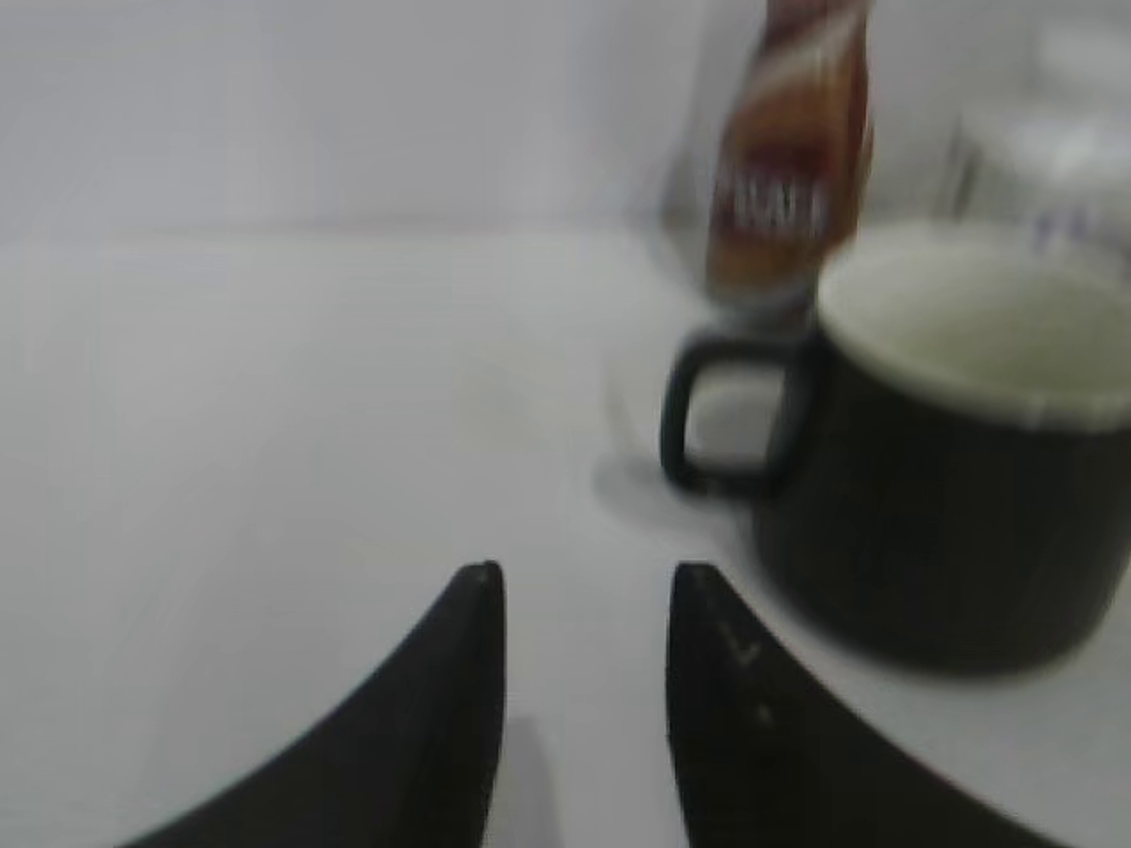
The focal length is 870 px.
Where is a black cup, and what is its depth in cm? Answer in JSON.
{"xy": [941, 490], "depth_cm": 17.5}
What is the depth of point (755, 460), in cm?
28.1
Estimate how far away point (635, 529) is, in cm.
25.3
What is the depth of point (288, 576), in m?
0.239
